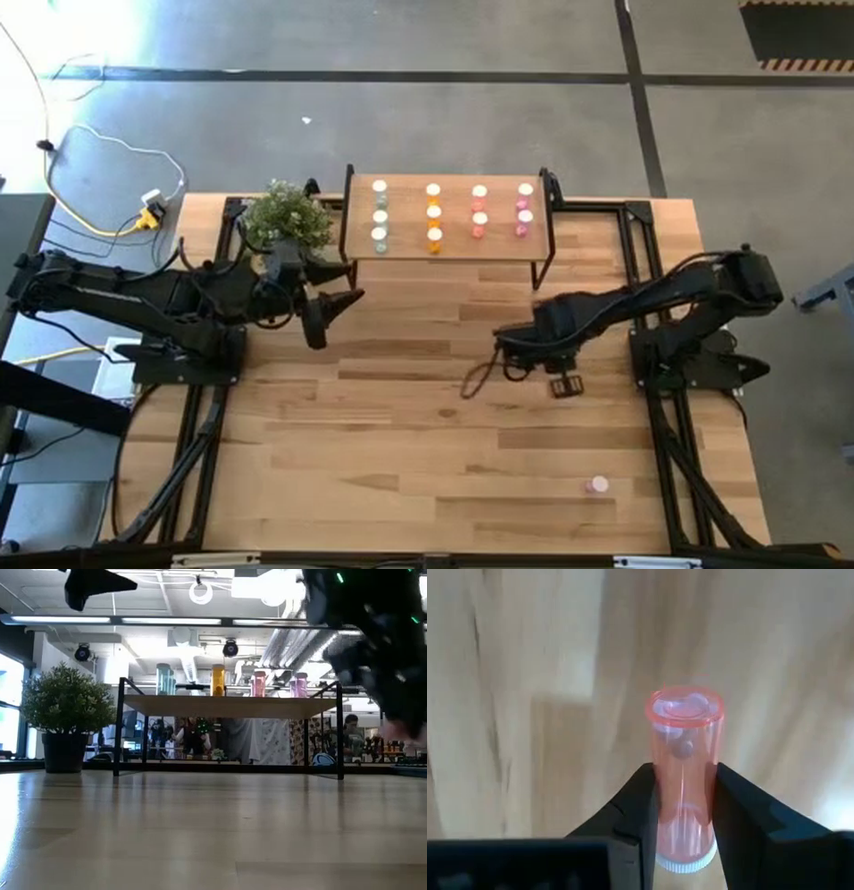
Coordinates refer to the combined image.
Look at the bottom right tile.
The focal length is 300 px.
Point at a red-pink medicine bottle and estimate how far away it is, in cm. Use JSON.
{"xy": [684, 742], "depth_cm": 9.6}
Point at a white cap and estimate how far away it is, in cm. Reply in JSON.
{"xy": [683, 868], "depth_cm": 11.1}
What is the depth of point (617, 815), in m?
0.067
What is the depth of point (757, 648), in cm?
15.8
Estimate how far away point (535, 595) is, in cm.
13.6
